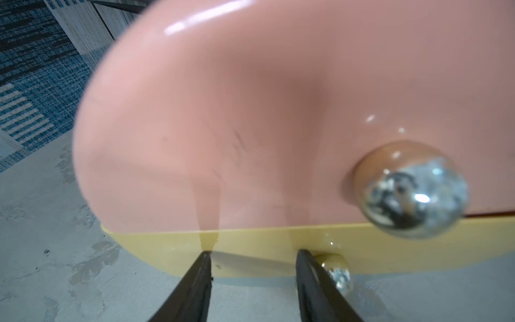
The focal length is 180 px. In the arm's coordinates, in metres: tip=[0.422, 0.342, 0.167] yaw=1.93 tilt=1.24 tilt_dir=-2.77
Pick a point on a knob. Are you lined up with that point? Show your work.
Knob: pixel (337, 271)
Where the gripper would land if it went straight down: (262, 309)
Offset right in the picture ≈ 0.041 m
Offset up in the picture ≈ -0.004 m
Picture right, in the arm's axes = (cos(yaw), sin(yaw)) = (cos(1.93), sin(1.93)) = (-0.352, 0.936)
Picture up, in the arm's axes = (-sin(yaw), cos(yaw)) = (-0.936, -0.352)
Move = offset right · picture right + offset up · picture up = 0.041 · (-0.352, 0.936) + (-0.004) · (-0.936, -0.352) = (-0.011, 0.040) m
Target = tip + move = (0.422, 0.342) + (-0.011, 0.040) = (0.411, 0.382) m
Length of the move = √((-0.011)² + 0.040²) = 0.041 m
Lined up (within 0.02 m)? 0.041 ≥ 0.02, so no
